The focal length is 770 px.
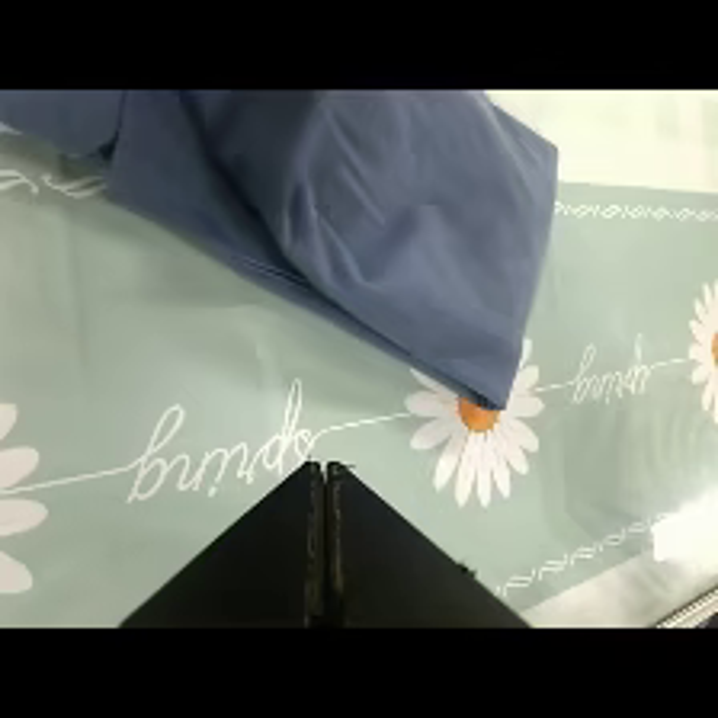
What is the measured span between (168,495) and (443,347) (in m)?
0.182

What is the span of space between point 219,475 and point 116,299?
3.48 inches

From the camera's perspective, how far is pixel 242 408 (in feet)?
1.148

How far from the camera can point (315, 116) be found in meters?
0.382

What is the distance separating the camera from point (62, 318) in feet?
0.989

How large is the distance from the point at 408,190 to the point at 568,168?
154 mm

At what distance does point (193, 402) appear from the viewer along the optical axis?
33.5 cm

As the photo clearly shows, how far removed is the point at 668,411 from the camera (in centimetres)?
58.2

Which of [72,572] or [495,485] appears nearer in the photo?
[72,572]

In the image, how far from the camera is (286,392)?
1.200ft

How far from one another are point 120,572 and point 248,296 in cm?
13.3

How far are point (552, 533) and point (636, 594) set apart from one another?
0.356ft

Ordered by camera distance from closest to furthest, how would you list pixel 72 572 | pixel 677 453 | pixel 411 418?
pixel 72 572
pixel 411 418
pixel 677 453

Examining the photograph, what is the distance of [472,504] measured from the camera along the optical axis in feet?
1.448

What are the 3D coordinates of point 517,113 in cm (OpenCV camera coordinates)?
(11.6, -16.3, 48.6)

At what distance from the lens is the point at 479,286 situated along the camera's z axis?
45.2 centimetres

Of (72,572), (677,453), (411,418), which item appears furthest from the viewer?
(677,453)

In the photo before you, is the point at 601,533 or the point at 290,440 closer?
the point at 290,440

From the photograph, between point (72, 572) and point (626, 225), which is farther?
point (626, 225)

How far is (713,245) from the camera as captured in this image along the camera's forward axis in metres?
0.638

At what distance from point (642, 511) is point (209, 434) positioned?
0.357 m

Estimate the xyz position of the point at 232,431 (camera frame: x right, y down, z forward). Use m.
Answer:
(-0.046, 0.027, 0.346)

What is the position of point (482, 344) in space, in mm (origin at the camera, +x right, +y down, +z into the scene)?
(87, -16, 452)
